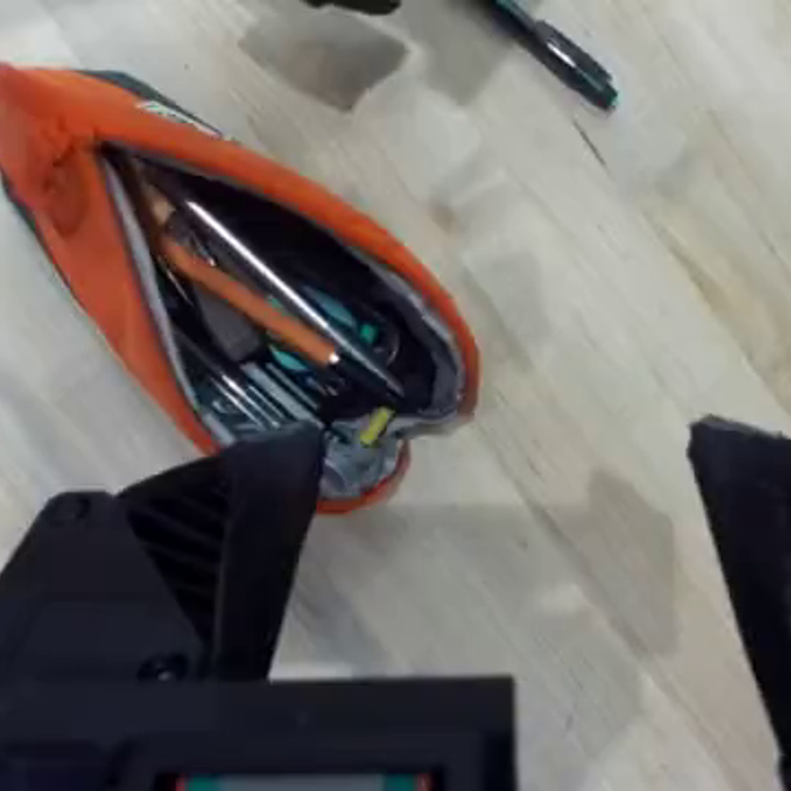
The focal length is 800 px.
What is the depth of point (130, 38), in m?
0.38
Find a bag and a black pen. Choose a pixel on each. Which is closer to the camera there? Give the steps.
Bag: pixel (275, 317), depth ≈ 33.5 cm
Black pen: pixel (539, 36), depth ≈ 40.4 cm
Depths: 33.5 < 40.4
Closer to the camera: bag
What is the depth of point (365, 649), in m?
0.37
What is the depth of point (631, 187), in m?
0.41
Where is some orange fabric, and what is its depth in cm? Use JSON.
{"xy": [56, 110], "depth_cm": 28.4}
